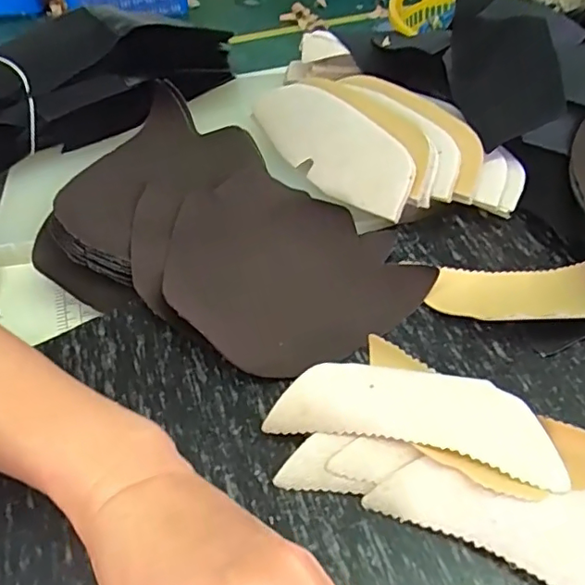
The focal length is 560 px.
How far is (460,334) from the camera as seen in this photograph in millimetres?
319

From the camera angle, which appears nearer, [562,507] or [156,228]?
[562,507]

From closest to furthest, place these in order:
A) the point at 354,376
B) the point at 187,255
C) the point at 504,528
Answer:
the point at 504,528, the point at 354,376, the point at 187,255

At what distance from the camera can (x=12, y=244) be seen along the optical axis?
1.233 feet

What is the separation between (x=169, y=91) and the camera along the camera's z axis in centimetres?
43.1

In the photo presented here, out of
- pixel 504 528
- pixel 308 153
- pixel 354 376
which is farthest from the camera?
pixel 308 153

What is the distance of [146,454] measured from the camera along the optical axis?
0.223m

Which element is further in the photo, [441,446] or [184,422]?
[184,422]

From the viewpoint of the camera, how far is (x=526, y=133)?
387 mm

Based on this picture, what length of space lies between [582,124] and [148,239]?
31.2 cm

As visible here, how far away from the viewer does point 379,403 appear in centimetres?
26.7

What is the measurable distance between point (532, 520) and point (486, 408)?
2.01 inches

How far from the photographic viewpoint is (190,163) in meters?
0.405

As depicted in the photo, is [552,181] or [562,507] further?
[552,181]

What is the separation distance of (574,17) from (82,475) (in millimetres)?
447

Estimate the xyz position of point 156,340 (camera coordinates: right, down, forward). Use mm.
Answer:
(-78, 28, 322)

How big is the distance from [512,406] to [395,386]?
0.054 m

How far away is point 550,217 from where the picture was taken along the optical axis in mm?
378

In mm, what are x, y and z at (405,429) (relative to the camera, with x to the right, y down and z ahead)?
(53, 64, 261)

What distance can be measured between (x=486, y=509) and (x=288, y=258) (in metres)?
0.188

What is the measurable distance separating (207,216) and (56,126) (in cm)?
14.1

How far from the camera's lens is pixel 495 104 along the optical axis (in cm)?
41.6

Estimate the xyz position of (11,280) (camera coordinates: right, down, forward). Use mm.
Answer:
(-195, -8, 387)
